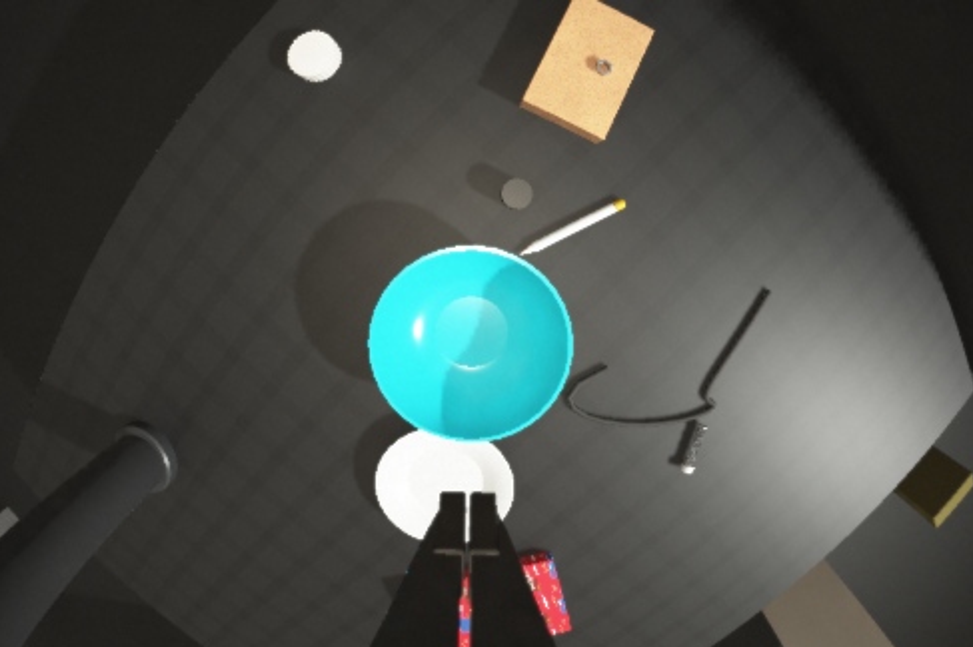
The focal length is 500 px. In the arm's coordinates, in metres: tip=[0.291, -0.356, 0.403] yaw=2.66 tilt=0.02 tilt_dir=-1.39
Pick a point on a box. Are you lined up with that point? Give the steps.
Box: pixel (576, 76)
Going straight down, the gripper lands at: (476, 296)
Gap right in the image ≈ 0.079 m
Gap up in the image ≈ 0.198 m
Image right, in the arm's axes = (cos(yaw), sin(yaw)) = (cos(2.66), sin(2.66)) = (-0.886, 0.463)
Image up, in the arm's axes = (-sin(yaw), cos(yaw)) = (-0.463, -0.886)
Move = gap right * image right + gap up * image up = 0.079 * (-0.886, 0.463) + 0.198 * (-0.463, -0.886) = (-0.162, -0.139) m
New position = tip + move = (0.291, -0.356) + (-0.162, -0.139) = (0.129, -0.495) m
Length of the move = sqrt((-0.162)^2 + (-0.139)^2) = 0.213 m
Lined up (within 0.02 m)? 0.213 >= 0.02, so no
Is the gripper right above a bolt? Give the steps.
Bolt: pixel (694, 448)
Going straight down, the gripper lands at: (476, 296)
Gap right in the image ≈ 0.233 m
Gap up in the image ≈ -0.149 m
Image right, in the arm's axes = (cos(yaw), sin(yaw)) = (cos(2.66), sin(2.66)) = (-0.886, 0.463)
Image up, in the arm's axes = (-sin(yaw), cos(yaw)) = (-0.463, -0.886)
Move = gap right * image right + gap up * image up = 0.233 * (-0.886, 0.463) + (-0.149) * (-0.463, -0.886) = (-0.137, 0.240) m
New position = tip + move = (0.291, -0.356) + (-0.137, 0.240) = (0.154, -0.116) m
Length of the move = sqrt((-0.137)^2 + 0.240^2) = 0.276 m
Lined up (within 0.02 m)? 0.276 >= 0.02, so no
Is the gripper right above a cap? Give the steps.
Cap: pixel (516, 194)
Going straight down, the gripper lands at: (476, 296)
Gap right in the image ≈ 0.032 m
Gap up in the image ≈ 0.092 m
Image right, in the arm's axes = (cos(yaw), sin(yaw)) = (cos(2.66), sin(2.66)) = (-0.886, 0.463)
Image up, in the arm's axes = (-sin(yaw), cos(yaw)) = (-0.463, -0.886)
Move = gap right * image right + gap up * image up = 0.032 * (-0.886, 0.463) + 0.092 * (-0.463, -0.886) = (-0.071, -0.067) m
New position = tip + move = (0.291, -0.356) + (-0.071, -0.067) = (0.220, -0.423) m
Length of the move = sqrt((-0.071)^2 + (-0.067)^2) = 0.098 m
Lined up (within 0.02 m)? 0.098 >= 0.02, so no
